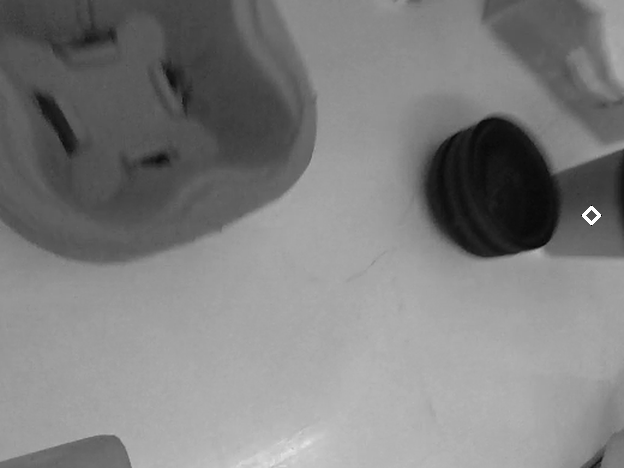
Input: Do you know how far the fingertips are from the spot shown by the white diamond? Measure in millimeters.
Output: about 293 millimeters
